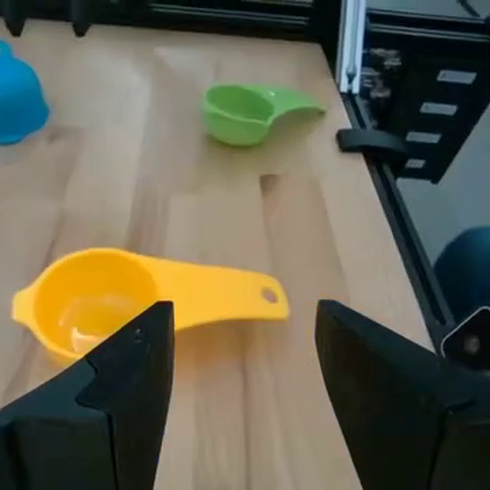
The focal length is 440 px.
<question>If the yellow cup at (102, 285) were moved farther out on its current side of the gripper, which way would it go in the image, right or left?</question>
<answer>left</answer>
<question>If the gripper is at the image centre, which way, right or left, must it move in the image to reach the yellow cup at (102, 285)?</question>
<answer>left</answer>
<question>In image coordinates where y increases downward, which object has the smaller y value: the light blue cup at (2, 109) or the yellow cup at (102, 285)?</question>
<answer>the light blue cup</answer>
